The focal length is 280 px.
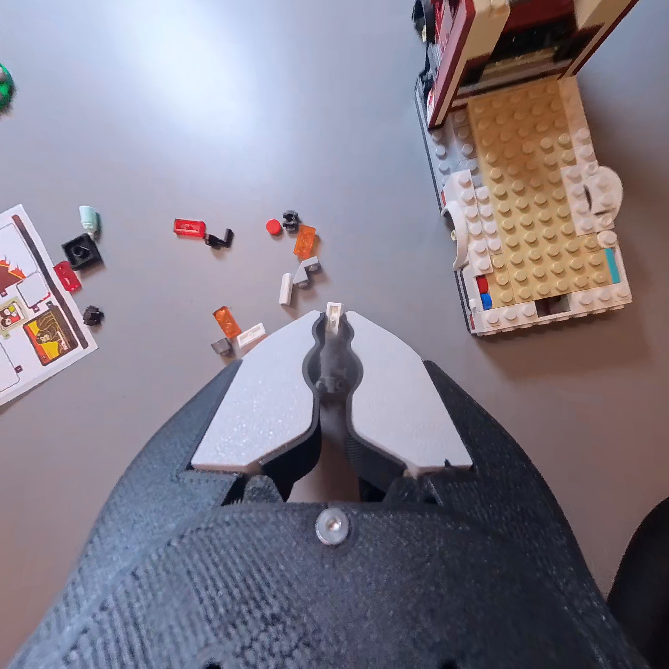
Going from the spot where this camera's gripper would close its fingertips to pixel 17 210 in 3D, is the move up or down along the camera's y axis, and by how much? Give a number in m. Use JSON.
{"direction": "up", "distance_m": 0.064}

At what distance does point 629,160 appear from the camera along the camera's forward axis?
0.474 ft

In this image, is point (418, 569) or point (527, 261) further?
point (527, 261)

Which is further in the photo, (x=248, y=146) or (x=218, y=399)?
(x=248, y=146)

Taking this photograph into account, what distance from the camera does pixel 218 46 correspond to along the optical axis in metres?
0.161

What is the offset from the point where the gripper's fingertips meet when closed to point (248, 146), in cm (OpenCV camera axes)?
(-4.8, -9.7, 1.4)

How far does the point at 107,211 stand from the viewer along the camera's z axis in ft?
0.533

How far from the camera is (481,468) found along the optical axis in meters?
0.063

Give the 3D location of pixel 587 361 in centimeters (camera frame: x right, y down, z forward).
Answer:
(12.9, 1.4, 14.3)

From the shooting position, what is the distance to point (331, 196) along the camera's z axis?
0.507 feet

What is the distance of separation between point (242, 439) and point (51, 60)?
0.258m

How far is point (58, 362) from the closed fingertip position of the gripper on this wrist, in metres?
0.161

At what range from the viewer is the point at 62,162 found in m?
0.165

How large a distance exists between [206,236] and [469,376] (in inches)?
6.26

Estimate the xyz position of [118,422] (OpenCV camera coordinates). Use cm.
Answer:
(-12.2, 4.9, 15.8)

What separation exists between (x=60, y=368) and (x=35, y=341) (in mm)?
22

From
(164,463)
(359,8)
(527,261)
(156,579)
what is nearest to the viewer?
(156,579)

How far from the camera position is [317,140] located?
0.511 ft

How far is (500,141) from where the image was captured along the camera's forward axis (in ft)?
0.428

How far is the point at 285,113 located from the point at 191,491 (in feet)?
0.606

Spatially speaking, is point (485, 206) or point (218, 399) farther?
point (485, 206)

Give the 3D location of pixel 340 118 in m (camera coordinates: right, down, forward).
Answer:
(0.004, -0.119, 0.155)

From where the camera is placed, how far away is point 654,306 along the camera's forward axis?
0.142 m

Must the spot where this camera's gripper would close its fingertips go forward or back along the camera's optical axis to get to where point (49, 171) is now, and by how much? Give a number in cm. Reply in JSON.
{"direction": "forward", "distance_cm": 2.1}

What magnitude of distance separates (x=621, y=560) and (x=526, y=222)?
0.171 meters

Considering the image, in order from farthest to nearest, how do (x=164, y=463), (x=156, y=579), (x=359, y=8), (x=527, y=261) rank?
(x=359, y=8) > (x=527, y=261) > (x=164, y=463) > (x=156, y=579)

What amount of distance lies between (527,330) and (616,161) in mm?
98
